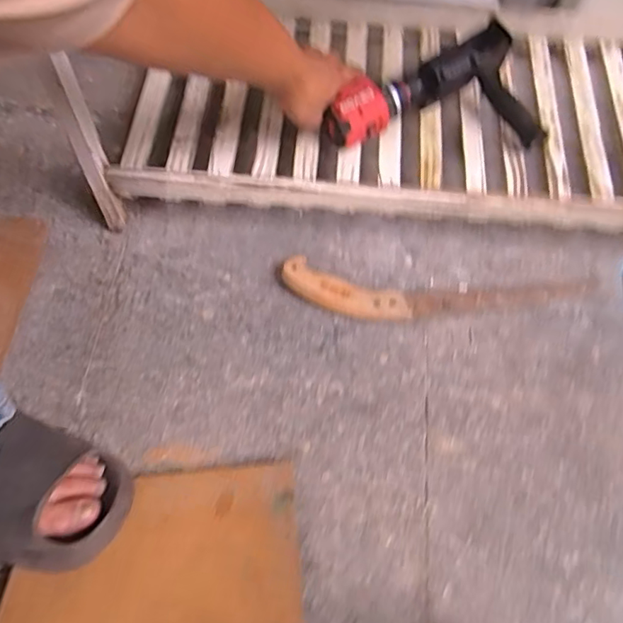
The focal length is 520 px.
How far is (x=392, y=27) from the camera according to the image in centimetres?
79.7

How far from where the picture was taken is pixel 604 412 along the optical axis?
23.47 inches

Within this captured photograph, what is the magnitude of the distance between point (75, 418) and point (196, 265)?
233 millimetres

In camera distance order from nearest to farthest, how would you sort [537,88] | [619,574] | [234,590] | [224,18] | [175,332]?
1. [224,18]
2. [234,590]
3. [619,574]
4. [175,332]
5. [537,88]

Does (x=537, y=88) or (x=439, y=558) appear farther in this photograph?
(x=537, y=88)

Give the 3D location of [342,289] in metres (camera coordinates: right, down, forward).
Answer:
(0.038, -0.026, 0.644)

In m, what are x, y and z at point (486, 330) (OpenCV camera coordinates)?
(0.218, 0.023, 0.646)

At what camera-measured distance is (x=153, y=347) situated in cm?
64.5

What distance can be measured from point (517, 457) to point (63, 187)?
687mm

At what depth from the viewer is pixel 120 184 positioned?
0.65 m

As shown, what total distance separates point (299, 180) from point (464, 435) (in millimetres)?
355

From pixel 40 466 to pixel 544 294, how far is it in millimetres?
606

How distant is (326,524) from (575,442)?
0.972 feet

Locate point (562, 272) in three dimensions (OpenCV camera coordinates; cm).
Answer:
(33.0, -5.1, 68.1)

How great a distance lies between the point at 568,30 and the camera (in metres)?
0.78

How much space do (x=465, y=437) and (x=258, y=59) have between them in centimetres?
44.5

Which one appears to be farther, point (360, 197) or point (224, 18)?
point (360, 197)

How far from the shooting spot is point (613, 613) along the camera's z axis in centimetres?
51.0

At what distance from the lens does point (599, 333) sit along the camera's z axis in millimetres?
642

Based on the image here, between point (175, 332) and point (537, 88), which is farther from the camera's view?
point (537, 88)

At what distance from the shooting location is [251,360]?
63.3 centimetres

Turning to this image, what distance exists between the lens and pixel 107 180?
2.125 feet

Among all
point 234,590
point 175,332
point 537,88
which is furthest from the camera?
point 537,88
